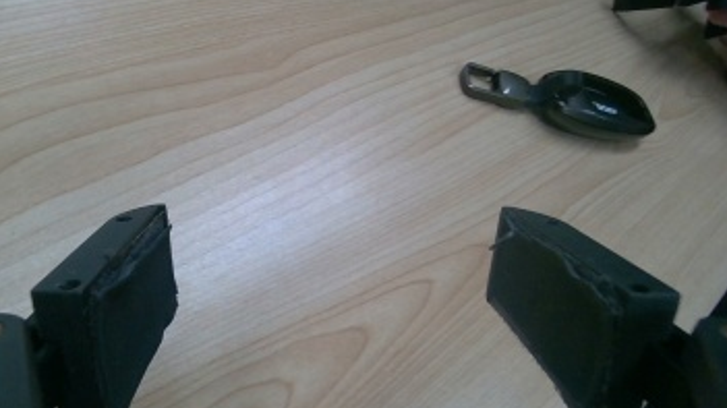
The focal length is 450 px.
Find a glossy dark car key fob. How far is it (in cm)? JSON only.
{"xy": [580, 100], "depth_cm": 25.2}
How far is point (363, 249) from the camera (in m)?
0.188
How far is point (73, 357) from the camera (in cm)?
7.1
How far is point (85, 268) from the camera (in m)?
0.075
